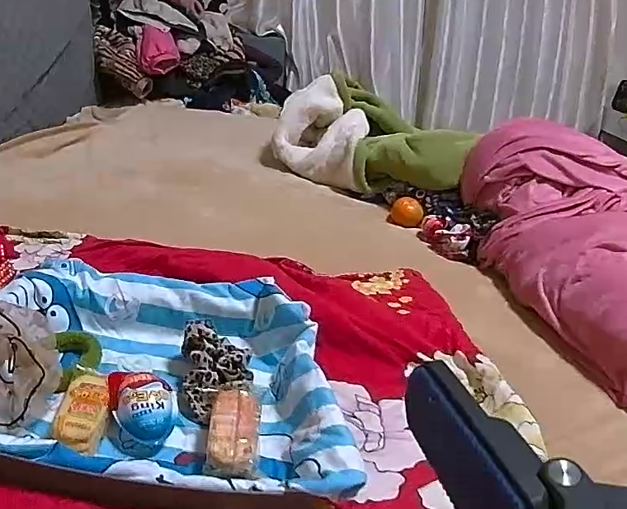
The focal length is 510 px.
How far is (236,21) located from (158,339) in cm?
240.1

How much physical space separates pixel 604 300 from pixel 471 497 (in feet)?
2.05

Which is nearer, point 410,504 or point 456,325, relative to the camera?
point 410,504

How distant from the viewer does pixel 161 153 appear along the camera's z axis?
3.780 ft

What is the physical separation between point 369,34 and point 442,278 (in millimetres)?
2067

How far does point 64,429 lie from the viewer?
1.113 ft

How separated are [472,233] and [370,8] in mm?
2001

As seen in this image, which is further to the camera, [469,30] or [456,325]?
[469,30]

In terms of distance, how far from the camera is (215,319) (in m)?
0.52

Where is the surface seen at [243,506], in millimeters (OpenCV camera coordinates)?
(-42, 182, 331)

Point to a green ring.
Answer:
[82, 350]

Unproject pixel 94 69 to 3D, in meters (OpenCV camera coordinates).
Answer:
(-0.788, -0.687, 1.653)

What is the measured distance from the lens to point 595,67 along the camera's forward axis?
2613 mm

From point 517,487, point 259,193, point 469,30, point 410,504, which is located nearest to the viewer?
point 517,487

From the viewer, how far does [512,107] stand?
2704 millimetres

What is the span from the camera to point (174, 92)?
1.82 metres

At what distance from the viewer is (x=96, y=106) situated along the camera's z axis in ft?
5.52

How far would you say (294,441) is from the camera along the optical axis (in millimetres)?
392
